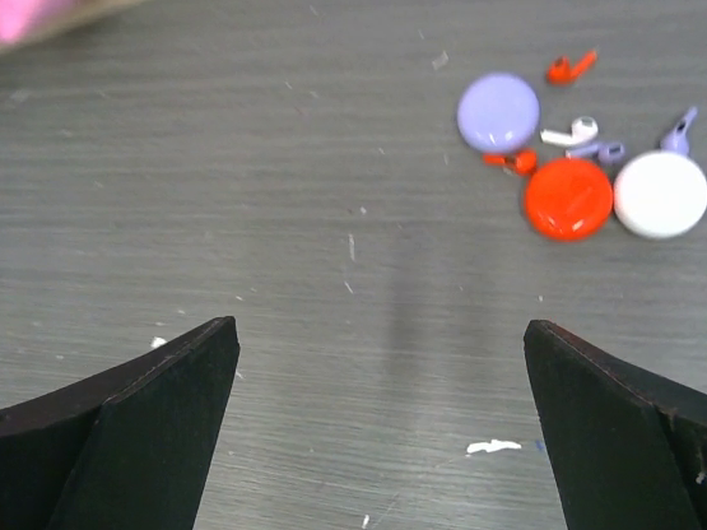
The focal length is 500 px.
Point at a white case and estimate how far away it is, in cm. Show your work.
Position in the image: (661, 193)
Edges: (661, 150), (661, 238)
Apparent span = 238 − 150 = 88 px
True span ≈ 5.0 cm
Depth = focal length × true span ÷ apparent span = 500 × 5.0 ÷ 88 = 28.4 cm
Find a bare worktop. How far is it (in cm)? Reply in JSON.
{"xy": [241, 252], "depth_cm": 34.3}
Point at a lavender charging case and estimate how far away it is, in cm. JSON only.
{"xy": [498, 112], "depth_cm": 29.7}
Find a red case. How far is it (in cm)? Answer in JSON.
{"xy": [570, 198], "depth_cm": 28.2}
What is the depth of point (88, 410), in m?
0.079
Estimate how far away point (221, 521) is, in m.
0.323
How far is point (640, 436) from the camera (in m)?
0.083
